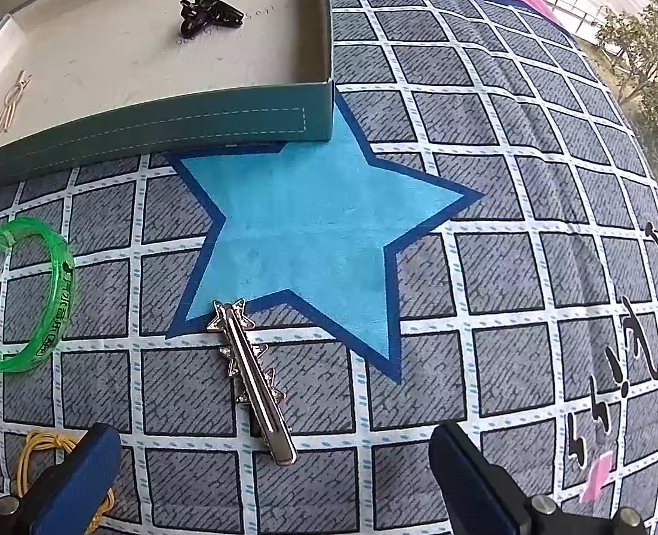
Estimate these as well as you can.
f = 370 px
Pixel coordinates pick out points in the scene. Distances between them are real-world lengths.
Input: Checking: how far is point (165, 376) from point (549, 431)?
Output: 15.6 cm
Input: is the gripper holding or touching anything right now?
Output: no, its jaws are open and nothing is between them.
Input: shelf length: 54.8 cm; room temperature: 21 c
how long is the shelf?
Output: 54.8 cm
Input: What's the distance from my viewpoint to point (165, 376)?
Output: 12.4 cm
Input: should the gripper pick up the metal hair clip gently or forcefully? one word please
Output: gently
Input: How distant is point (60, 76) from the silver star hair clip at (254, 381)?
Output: 23.7 cm
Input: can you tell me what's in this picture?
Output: a robot gripper is over a dark checked cloth with a blue star on it, along with a metal hair clip decorated with stars, a green bangle, some yellow cord and an open box with a few small items inside.
